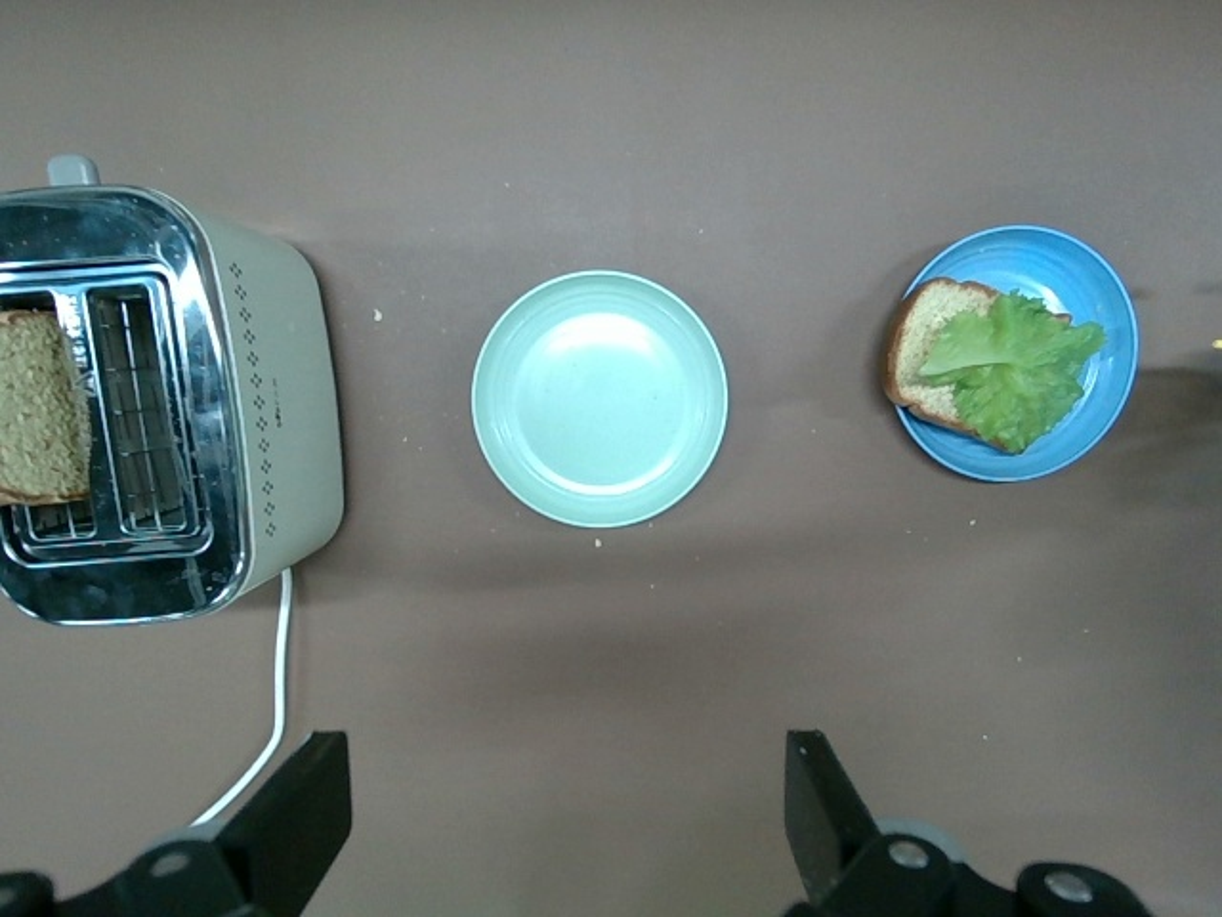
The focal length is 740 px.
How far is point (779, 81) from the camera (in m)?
0.563
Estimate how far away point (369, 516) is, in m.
0.605
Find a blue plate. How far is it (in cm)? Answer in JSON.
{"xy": [1098, 409], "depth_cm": 58.1}
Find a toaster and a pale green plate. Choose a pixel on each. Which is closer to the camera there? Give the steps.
Toaster: pixel (268, 409), depth: about 45.8 cm
Pale green plate: pixel (600, 396), depth: about 58.7 cm
Compare the depths: 45.8 < 58.7
Answer: toaster
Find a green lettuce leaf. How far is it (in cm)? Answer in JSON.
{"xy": [1014, 360], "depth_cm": 53.9}
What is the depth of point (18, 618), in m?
0.611
